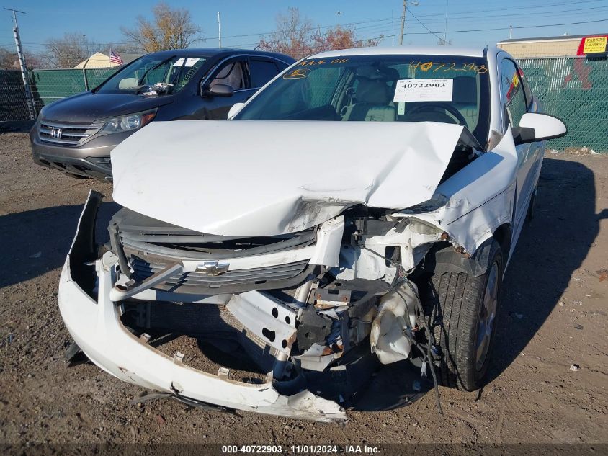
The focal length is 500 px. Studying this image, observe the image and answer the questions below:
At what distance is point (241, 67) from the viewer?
7423 millimetres

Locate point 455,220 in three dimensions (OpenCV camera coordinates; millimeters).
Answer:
(660, -31, 2169)

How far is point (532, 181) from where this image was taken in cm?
456

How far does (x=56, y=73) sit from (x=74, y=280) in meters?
15.7

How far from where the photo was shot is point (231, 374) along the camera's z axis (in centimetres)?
247

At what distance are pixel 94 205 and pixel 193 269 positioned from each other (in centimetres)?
103

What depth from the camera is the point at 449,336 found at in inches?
95.9

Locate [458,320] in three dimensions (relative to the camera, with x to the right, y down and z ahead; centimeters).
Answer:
(75, 45, 242)

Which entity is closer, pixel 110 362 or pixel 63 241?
pixel 110 362

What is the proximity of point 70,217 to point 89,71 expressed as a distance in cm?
1185

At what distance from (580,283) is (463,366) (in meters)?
2.41

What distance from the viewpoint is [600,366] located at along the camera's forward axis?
3065mm

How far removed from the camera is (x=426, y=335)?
2341mm

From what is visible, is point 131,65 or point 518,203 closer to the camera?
point 518,203

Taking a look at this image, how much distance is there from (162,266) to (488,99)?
7.80 feet

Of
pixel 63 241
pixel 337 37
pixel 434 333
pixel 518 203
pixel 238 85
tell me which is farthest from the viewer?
pixel 337 37

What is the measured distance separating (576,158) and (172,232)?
1000 centimetres

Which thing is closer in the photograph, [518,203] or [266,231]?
[266,231]

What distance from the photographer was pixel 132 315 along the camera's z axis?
2532 mm

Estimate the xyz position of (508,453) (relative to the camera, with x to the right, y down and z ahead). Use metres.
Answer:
(0.97, 1.07, 2.37)

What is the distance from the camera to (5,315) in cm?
354

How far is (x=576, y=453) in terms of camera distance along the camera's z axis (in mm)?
2364

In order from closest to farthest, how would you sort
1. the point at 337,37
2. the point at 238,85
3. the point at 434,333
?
the point at 434,333 < the point at 238,85 < the point at 337,37
